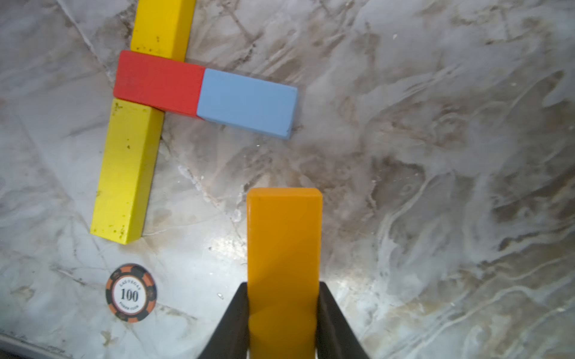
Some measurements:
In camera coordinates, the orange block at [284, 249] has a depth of 78 millimetres.
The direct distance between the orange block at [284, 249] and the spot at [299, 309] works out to 24 millimetres.
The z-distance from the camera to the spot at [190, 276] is 147 millimetres.
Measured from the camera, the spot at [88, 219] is 155 millimetres away.
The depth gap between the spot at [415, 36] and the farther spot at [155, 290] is 23 millimetres.
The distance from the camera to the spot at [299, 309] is 80 millimetres.
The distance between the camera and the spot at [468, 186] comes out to 126 millimetres.
